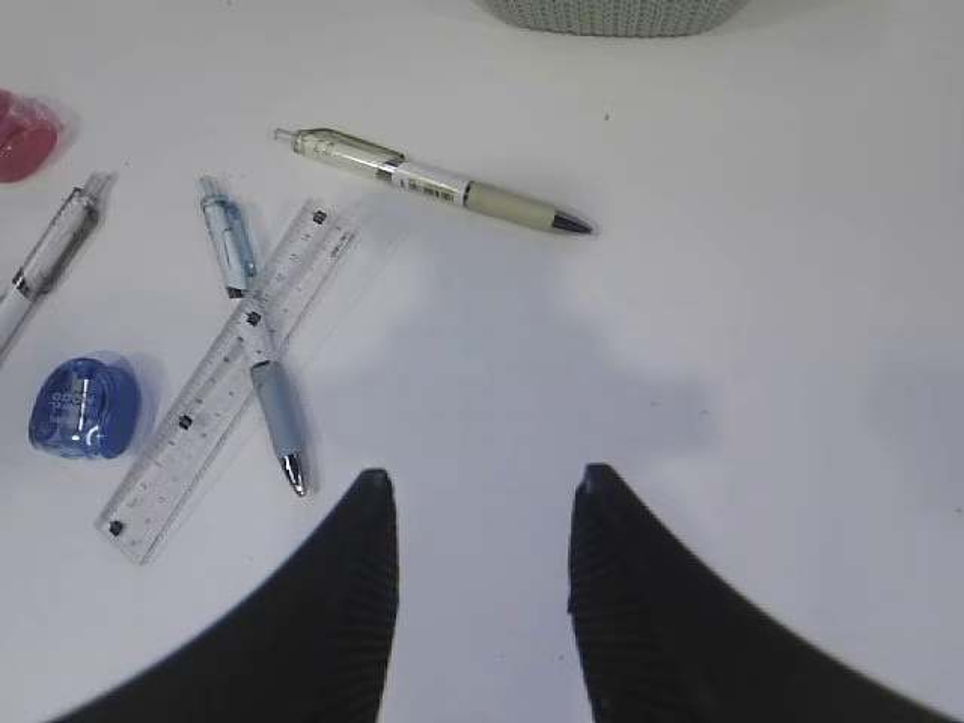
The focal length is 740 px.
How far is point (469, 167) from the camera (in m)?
0.323
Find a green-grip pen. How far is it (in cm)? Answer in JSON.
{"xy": [439, 183], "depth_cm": 31.4}
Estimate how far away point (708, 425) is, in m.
0.279
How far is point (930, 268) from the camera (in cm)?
28.4
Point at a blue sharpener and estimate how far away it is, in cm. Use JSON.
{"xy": [88, 407], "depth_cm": 29.6}
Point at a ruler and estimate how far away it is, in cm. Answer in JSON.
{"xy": [226, 386], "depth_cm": 30.6}
